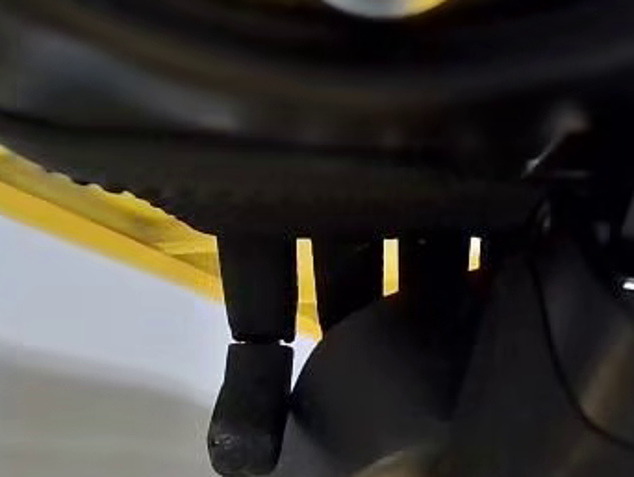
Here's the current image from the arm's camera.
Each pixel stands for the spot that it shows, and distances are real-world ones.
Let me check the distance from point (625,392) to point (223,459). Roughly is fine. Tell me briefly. About 8 centimetres apart.
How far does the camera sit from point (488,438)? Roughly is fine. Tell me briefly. That's 7 centimetres.
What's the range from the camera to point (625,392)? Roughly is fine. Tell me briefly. Close to 5 centimetres.
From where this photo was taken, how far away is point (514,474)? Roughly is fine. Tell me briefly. Somewhere near 6 centimetres.
